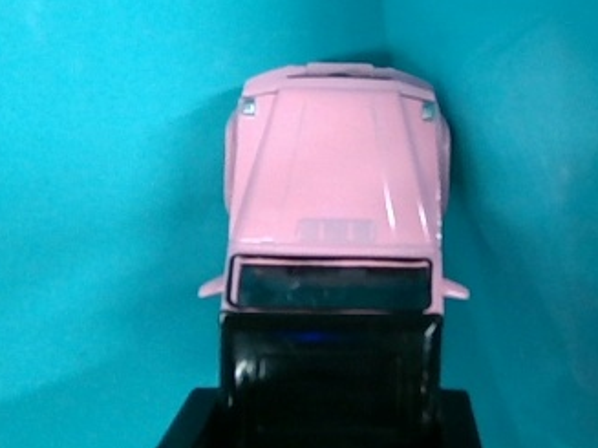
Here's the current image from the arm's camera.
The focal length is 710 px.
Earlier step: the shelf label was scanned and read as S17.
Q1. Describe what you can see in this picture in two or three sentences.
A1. A pink toy jeep with a black roof is seen from above against a plain turquoise surface. Its bonnet points toward the top of the picture, and a mirror sticks out on each side. Dark parts, probably the gripper, show at the bottom edge.

Q2. How far into the scene is the point at (520, 6), counting from the camera?
A2. 113 mm

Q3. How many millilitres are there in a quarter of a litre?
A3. There are 250 millilitres in a quarter of a litre.

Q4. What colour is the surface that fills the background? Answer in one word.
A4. Turquoise

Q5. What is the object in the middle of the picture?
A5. It is a pink toy jeep with a dark windscreen.

Q6. farther from camera: the pink jeep toy at (333, 189) or the spot at pixel (501, 10)?
A6. The pink jeep toy at (333, 189)

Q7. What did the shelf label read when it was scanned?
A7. It read S17.

